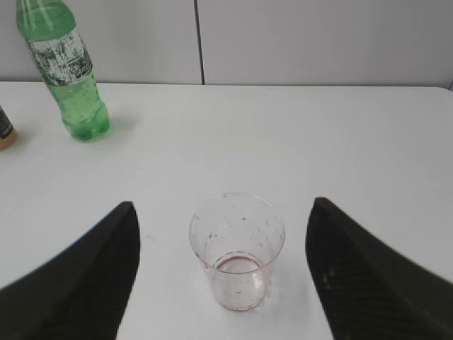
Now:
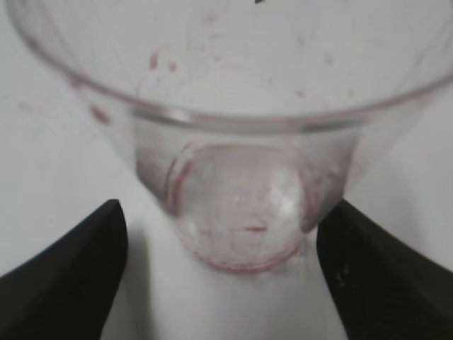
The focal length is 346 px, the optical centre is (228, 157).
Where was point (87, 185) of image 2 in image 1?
[178, 276]
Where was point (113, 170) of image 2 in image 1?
[188, 269]
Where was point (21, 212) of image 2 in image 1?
[154, 286]
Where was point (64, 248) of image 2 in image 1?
on the gripper
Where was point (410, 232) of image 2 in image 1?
[303, 300]
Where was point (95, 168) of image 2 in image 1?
[181, 268]
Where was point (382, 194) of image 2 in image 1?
[295, 284]
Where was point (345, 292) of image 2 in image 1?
on the gripper
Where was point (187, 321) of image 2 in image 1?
[217, 329]
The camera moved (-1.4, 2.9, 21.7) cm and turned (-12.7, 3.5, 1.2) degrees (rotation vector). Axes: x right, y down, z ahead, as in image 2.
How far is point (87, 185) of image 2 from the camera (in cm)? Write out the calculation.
In image 1: (178, 276)
Lens distortion: small
Corrected for the turn = (178, 276) rotated by (12.7, -3.5, -1.2) degrees = (161, 197)
Shift in x = 161 - 87 = 74 px
Pixels from centre = 161 - 228 = -67 px
Depth = (focal length * move right - pixels from centre * move ahead) / shift = (346 * (-1.4) - (-67) * 21.7) / 74 = (-484.4 - (-1453.9)) / 74 = 969.5 / 74 = 13.1 cm
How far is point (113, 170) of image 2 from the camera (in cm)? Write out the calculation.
In image 1: (188, 269)
Lens distortion: small
Corrected for the turn = (188, 269) rotated by (12.7, -3.5, -1.2) degrees = (170, 190)
Shift in x = 170 - 113 = 57 px
Pixels from centre = 170 - 228 = -58 px
Depth = (focal length * move right - pixels from centre * move ahead) / shift = (346 * (-1.4) - (-58) * 21.7) / 57 = (-484.4 - (-1258.6)) / 57 = 774.2 / 57 = 13.6 cm
